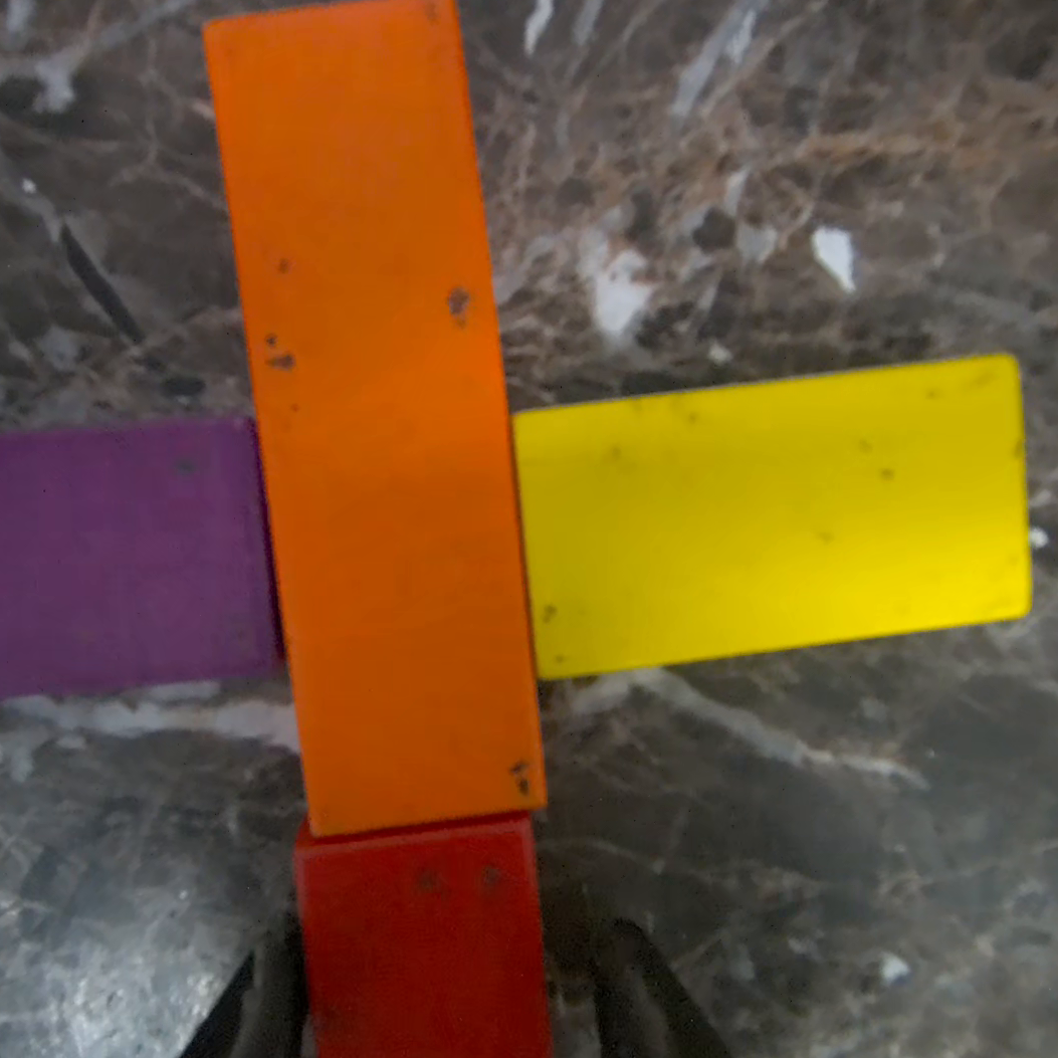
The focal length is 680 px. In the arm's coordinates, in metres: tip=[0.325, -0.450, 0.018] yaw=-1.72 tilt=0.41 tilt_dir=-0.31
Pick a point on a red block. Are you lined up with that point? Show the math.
Red block: at (420, 903)
Spot straight below the gripper: (441, 952)
Offset right in the image ~ -0.003 m
Offset up in the image ~ 0.015 m
Image right, in the arm's axes = (cos(yaw), sin(yaw)) = (cos(-1.72), sin(-1.72)) = (-0.149, -0.989)
Image up, in the arm's axes = (-sin(yaw), cos(yaw)) = (0.989, -0.149)
Move = offset right * image right + offset up * image up = -0.003 * (-0.149, -0.989) + 0.015 * (0.989, -0.149) = (0.015, 0.001) m
Target = tip + move = (0.325, -0.450) + (0.015, 0.001) = (0.340, -0.449) m
Distance to move = sqrt(0.015**2 + 0.001**2) = 0.015 m
Lined up (within 0.02 m)? 0.015 < 0.02, so yes
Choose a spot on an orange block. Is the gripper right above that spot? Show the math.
Orange block: at (340, 91)
Spot straight below the gripper: (441, 952)
Offset right in the image ~ -0.011 m
Offset up in the image ~ 0.101 m
Image right, in the arm's axes = (cos(yaw), sin(yaw)) = (cos(-1.72), sin(-1.72)) = (-0.149, -0.989)
Image up, in the arm's axes = (-sin(yaw), cos(yaw)) = (0.989, -0.149)
Move = offset right * image right + offset up * image up = -0.011 * (-0.149, -0.989) + 0.101 * (0.989, -0.149) = (0.102, -0.004) m
Target = tip + move = (0.325, -0.450) + (0.102, -0.004) = (0.427, -0.454) m
Distance to move = sqrt(0.102**2 + (-0.004)**2) = 0.102 m
Lined up (within 0.02 m)? 0.102 >= 0.02, so no
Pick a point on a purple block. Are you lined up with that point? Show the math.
Purple block: at (18, 565)
Spot straight below the gripper: (441, 952)
Offset right in the image ~ -0.048 m
Offset up in the image ~ 0.052 m
Image right, in the arm's axes = (cos(yaw), sin(yaw)) = (cos(-1.72), sin(-1.72)) = (-0.149, -0.989)
Image up, in the arm's axes = (-sin(yaw), cos(yaw)) = (0.989, -0.149)
Move = offset right * image right + offset up * image up = -0.048 * (-0.149, -0.989) + 0.052 * (0.989, -0.149) = (0.059, 0.040) m
Target = tip + move = (0.325, -0.450) + (0.059, 0.040) = (0.384, -0.410) m
Distance to move = sqrt(0.059**2 + 0.040**2) = 0.071 m
Lined up (within 0.02 m)? 0.071 >= 0.02, so no
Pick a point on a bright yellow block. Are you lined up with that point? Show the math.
Bright yellow block: at (802, 509)
Spot straight below the gripper: (441, 952)
Offset right in the image ~ 0.042 m
Offset up in the image ~ 0.058 m
Image right, in the arm's axes = (cos(yaw), sin(yaw)) = (cos(-1.72), sin(-1.72)) = (-0.149, -0.989)
Image up, in the arm's axes = (-sin(yaw), cos(yaw)) = (0.989, -0.149)
Move = offset right * image right + offset up * image up = 0.042 * (-0.149, -0.989) + 0.058 * (0.989, -0.149) = (0.051, -0.050) m
Target = tip + move = (0.325, -0.450) + (0.051, -0.050) = (0.376, -0.500) m
Distance to move = sqrt(0.051**2 + (-0.050)**2) = 0.071 m
Lined up (within 0.02 m)? 0.071 >= 0.02, so no
